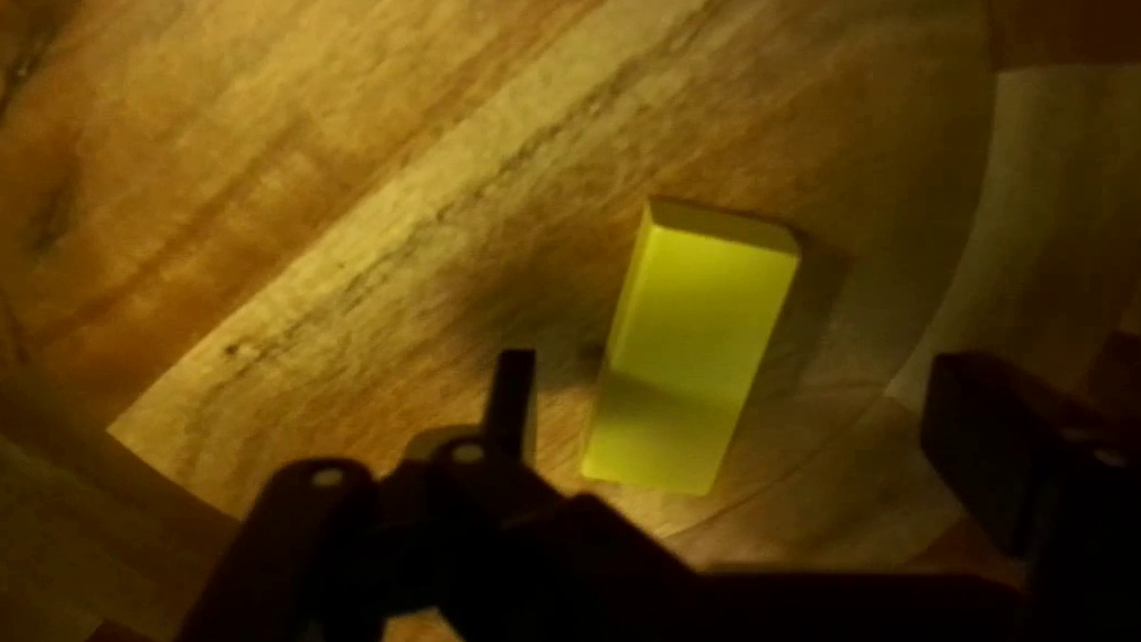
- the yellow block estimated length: 61 mm
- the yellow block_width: 30 mm
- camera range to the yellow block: 157 mm
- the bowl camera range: 151 mm
